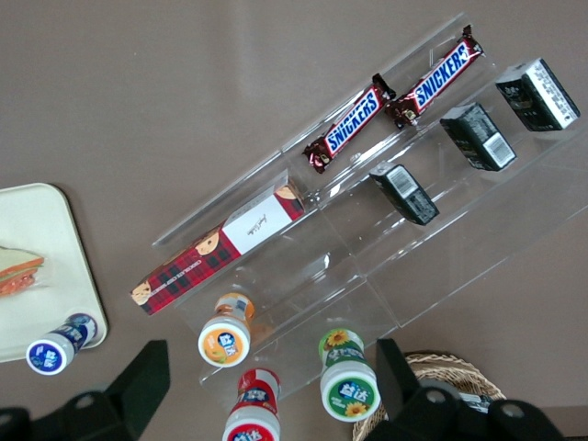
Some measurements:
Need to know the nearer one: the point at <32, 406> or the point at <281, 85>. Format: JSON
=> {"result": "point at <281, 85>"}
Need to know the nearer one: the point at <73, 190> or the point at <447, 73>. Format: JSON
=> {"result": "point at <447, 73>"}
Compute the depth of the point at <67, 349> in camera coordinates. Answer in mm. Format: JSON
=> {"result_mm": 490}
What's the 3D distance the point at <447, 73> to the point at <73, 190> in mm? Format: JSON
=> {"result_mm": 542}
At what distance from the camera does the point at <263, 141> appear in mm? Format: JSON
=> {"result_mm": 502}
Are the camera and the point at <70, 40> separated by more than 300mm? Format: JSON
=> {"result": true}
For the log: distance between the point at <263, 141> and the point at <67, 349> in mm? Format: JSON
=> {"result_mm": 401}
